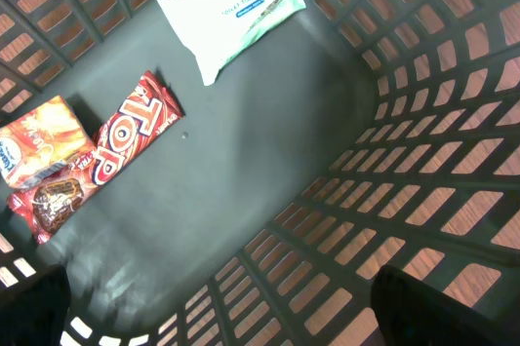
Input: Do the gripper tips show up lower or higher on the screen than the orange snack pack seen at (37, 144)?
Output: lower
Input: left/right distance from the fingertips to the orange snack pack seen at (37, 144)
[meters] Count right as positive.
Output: -0.13
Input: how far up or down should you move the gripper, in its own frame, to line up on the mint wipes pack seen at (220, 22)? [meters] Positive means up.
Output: 0.07
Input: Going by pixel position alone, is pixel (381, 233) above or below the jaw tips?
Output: above
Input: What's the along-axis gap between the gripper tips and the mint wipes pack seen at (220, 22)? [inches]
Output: 9
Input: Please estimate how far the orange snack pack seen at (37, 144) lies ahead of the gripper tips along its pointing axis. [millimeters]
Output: 141
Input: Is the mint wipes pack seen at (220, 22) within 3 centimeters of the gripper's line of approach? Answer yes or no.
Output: no
